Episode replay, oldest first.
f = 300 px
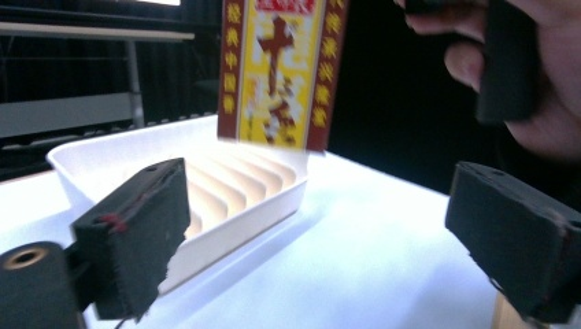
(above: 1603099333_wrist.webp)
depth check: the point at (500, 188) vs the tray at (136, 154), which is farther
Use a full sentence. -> Of the pair the point at (500, 188) and the tray at (136, 154), the one farther out is the tray at (136, 154).
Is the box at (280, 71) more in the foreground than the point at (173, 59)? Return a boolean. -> true
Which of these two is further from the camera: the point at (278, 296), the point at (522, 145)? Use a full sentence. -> Checking the point at (278, 296) against the point at (522, 145), the farther from the camera turns out to be the point at (278, 296).
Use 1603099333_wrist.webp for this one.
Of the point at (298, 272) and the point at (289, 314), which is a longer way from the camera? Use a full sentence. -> Of the point at (298, 272) and the point at (289, 314), the more remote from the camera is the point at (298, 272).
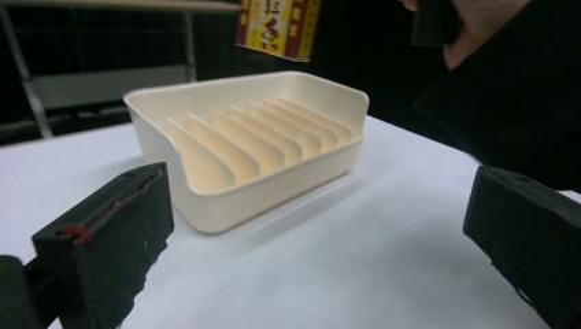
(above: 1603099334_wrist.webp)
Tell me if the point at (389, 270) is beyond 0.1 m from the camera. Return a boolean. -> true
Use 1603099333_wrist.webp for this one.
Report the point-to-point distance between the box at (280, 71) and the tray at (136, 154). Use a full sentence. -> The tray at (136, 154) lies at a distance from the box at (280, 71) of about 0.232 m.
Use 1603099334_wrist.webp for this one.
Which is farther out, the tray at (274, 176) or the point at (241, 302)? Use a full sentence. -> Between the tray at (274, 176) and the point at (241, 302), the one lying at greater depth is the tray at (274, 176).
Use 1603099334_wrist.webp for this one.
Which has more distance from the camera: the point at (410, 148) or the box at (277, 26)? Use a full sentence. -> Checking the box at (277, 26) against the point at (410, 148), the farther from the camera turns out to be the point at (410, 148).
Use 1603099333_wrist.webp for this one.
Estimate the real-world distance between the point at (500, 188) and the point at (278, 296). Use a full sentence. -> The distance separating the point at (500, 188) and the point at (278, 296) is roughly 0.217 m.
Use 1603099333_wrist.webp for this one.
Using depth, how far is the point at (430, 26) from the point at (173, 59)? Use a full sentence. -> The distance of the point at (430, 26) from the point at (173, 59) is about 2.326 m.
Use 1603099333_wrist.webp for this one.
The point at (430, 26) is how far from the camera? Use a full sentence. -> Along the camera's viewing axis, the point at (430, 26) is 0.159 m out.
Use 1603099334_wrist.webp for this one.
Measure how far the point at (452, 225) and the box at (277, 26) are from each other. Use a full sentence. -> The straight-line distance between the point at (452, 225) and the box at (277, 26) is 0.249 m.
